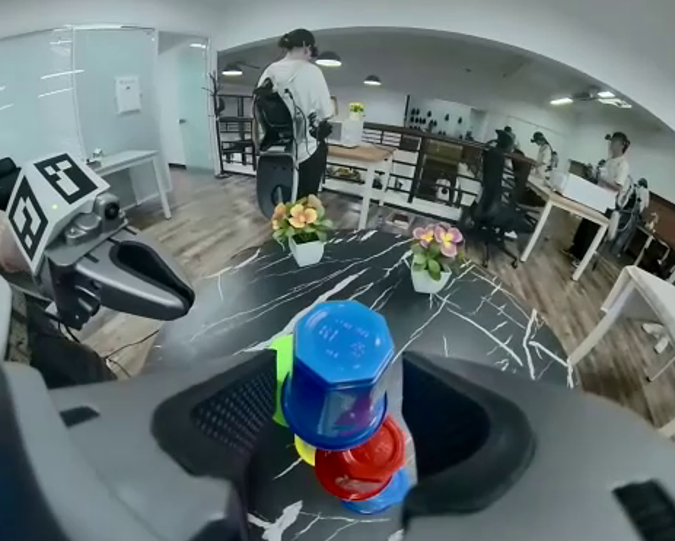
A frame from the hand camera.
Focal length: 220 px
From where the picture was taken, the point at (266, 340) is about 0.35 meters away.
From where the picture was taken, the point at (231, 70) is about 3.02 meters away.
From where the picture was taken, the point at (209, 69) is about 2.16 meters away.
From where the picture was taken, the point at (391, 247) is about 0.61 meters away.
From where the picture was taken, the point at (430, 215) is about 2.46 meters away.
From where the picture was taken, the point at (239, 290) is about 0.43 meters away.
